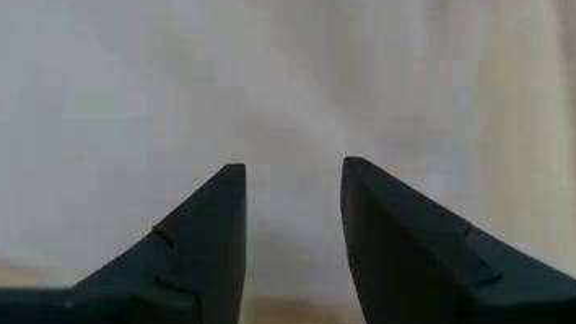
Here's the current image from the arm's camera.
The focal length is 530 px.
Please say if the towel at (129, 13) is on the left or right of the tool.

left

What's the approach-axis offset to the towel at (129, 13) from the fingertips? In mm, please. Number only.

76

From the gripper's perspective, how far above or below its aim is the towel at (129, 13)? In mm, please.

up by 22

